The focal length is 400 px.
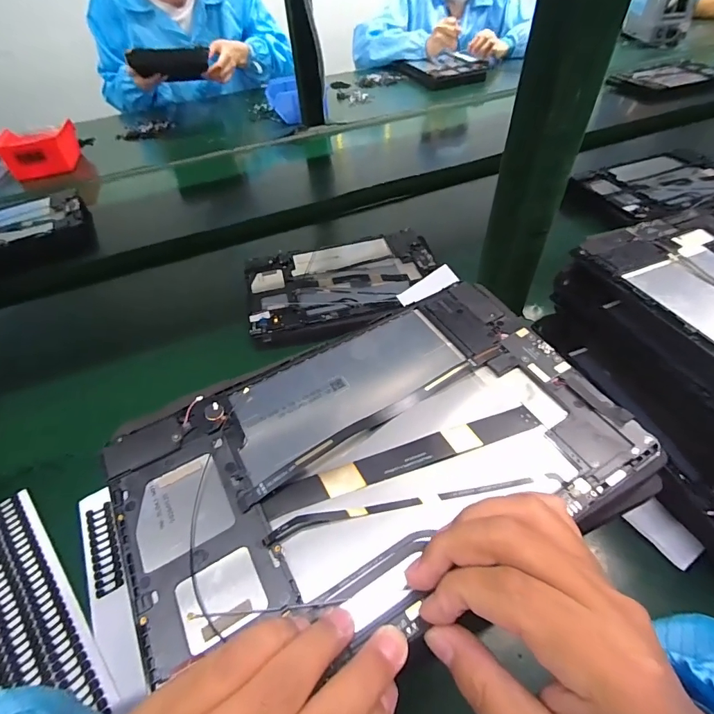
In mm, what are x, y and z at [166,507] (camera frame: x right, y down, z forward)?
(-90, 71, 190)

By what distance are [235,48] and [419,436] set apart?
117.0 cm

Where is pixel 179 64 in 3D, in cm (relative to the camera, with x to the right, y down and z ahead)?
(-37.7, -62.2, 85.7)

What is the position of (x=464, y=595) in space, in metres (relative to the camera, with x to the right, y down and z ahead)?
(0.038, 0.083, 0.140)

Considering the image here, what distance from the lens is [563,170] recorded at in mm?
335

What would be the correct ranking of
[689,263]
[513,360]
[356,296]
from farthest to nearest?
[356,296] > [689,263] > [513,360]

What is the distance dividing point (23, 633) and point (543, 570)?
0.359 metres

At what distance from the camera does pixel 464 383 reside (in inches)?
8.92

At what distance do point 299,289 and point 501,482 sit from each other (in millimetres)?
370

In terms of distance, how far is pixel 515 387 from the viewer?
0.224m

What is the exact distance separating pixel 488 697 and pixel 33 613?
0.332 m

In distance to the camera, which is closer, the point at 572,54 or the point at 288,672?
the point at 288,672

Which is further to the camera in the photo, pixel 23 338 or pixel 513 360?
pixel 23 338

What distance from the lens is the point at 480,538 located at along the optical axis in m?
0.145

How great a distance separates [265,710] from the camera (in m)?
0.113

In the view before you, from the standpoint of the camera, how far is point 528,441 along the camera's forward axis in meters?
0.203

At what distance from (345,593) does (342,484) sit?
0.150ft

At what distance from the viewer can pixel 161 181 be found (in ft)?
3.237

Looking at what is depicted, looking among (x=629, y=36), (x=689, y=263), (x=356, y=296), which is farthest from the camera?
(x=629, y=36)

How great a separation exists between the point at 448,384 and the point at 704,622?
6.51 inches

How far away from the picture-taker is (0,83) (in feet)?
5.270

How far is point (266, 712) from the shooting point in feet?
0.371

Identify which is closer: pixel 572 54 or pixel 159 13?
pixel 572 54
